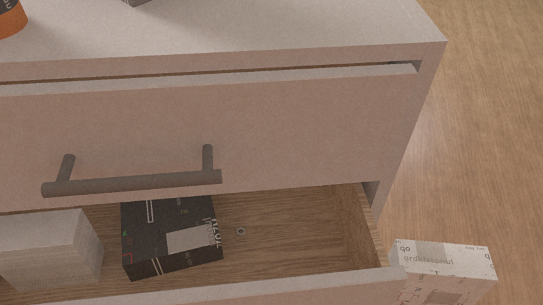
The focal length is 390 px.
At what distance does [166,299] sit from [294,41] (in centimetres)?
21.2

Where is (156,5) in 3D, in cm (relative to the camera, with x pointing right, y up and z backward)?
(-8.7, 11.1, -29.6)

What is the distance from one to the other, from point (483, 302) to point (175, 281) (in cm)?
73.6

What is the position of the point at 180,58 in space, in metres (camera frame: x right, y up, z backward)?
(-0.060, 0.061, -0.255)

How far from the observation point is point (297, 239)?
0.47 m

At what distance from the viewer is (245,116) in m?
0.28

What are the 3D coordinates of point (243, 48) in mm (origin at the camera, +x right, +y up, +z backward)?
(-19, 69, -259)

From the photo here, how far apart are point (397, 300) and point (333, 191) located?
38.8 centimetres

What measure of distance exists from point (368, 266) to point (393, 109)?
0.548ft

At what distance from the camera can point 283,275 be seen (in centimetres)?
43.7

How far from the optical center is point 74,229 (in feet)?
1.24

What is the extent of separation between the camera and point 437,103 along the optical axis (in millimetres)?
1322

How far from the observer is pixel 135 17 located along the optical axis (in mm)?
284

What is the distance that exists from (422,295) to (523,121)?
33.17 inches

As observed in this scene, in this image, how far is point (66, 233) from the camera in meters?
0.38

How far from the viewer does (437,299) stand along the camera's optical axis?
73.7cm

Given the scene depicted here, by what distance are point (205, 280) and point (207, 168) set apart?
20.1cm

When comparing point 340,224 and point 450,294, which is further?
point 450,294

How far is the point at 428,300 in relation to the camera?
742 mm
